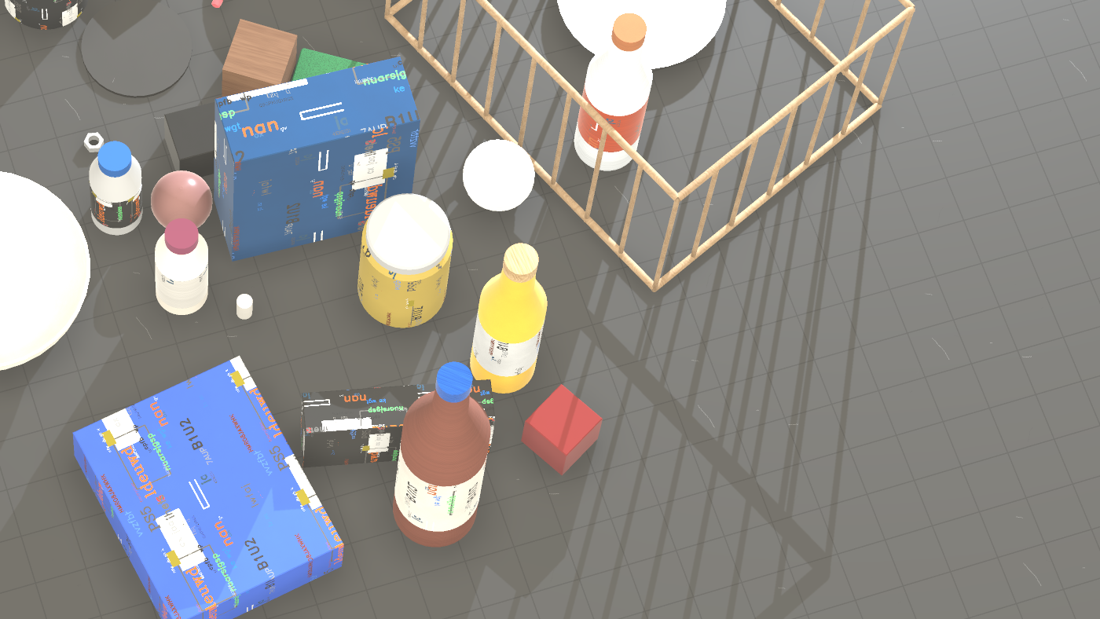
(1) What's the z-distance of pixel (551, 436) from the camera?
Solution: 3.62m.
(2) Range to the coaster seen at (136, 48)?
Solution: 3.80m.
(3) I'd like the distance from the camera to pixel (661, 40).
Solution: 3.85m.
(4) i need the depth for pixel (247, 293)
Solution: 3.71m.
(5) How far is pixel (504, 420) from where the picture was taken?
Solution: 3.68m.
